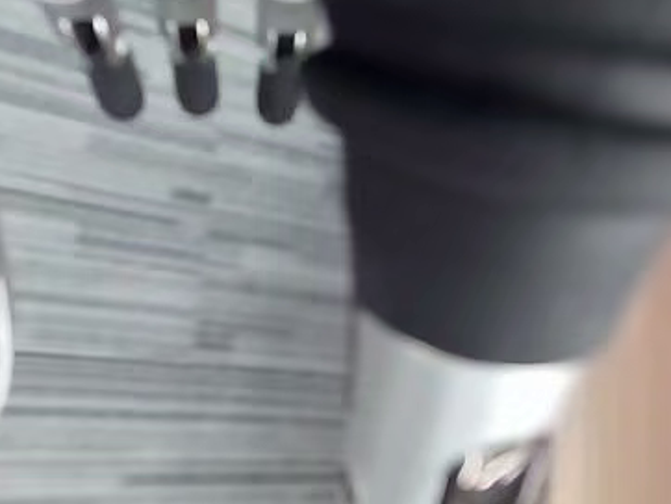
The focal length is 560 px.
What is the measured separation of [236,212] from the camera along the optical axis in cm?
67.3

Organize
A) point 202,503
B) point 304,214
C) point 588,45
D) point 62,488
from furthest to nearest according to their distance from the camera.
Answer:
point 304,214 > point 202,503 > point 62,488 > point 588,45

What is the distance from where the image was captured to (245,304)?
0.662 m

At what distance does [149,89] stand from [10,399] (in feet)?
1.225

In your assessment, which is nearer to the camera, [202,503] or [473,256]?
[473,256]

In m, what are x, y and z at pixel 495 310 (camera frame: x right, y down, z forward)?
(0.017, 0.006, 0.063)

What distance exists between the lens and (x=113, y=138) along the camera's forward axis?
0.610 m

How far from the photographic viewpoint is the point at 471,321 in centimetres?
8.0

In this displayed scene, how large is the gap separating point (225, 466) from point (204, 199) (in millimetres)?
309

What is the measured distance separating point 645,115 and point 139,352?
606mm

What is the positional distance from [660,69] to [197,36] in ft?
0.431

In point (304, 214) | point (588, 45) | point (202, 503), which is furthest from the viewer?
point (304, 214)

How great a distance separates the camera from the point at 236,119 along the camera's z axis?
0.691 meters

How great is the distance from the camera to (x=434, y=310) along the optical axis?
8.2 cm

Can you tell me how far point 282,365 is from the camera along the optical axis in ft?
2.218

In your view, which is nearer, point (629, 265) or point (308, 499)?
point (629, 265)

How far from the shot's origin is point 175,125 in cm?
64.9

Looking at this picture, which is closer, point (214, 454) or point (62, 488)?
point (62, 488)

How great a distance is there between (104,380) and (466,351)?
56.5 centimetres

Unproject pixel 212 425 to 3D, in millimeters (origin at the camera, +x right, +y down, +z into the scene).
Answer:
(-141, 196, 622)

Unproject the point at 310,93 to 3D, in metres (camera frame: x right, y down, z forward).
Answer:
(-0.003, -0.016, 0.055)

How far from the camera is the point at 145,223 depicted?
0.614 m

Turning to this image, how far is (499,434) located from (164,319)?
56.2cm
